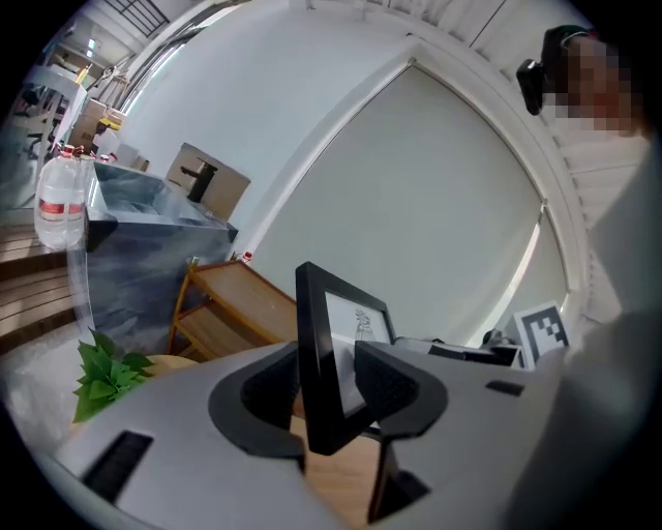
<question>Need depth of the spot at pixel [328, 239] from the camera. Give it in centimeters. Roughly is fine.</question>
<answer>Estimated at 81 cm.</answer>
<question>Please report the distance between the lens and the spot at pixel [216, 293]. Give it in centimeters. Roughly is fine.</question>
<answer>40 cm.</answer>
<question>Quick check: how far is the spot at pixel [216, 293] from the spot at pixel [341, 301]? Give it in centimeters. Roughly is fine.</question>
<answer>About 44 cm apart.</answer>
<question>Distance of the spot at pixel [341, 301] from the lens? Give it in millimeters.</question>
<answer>Around 128 mm.</answer>
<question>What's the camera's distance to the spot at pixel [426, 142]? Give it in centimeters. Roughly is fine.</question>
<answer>It's about 73 cm away.</answer>
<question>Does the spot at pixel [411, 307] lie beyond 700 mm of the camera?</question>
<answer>Yes</answer>
